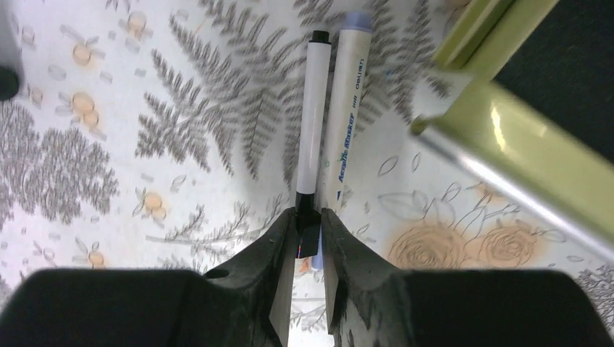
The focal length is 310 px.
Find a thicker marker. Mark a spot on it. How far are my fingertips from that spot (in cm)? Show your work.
Where the fingertips would meet: at (308, 215), depth ≈ 14.9 cm
Thicker marker: at (345, 108), depth ≈ 13.8 cm
Forward = object depth - fingertip depth = 13.8 - 14.9 = -1.1 cm
Right of the fingertips ≈ 1.7 cm
Down from the fingertips ≈ -4.8 cm
Total distance = √(forward² + right² + down²) = √((-1.1)² + 1.7² + (-4.8)²) = 5.2 cm
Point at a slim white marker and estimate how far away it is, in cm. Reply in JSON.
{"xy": [313, 123], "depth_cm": 14.3}
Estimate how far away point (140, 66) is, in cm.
14.8
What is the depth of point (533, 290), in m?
0.032
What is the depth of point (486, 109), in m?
0.067
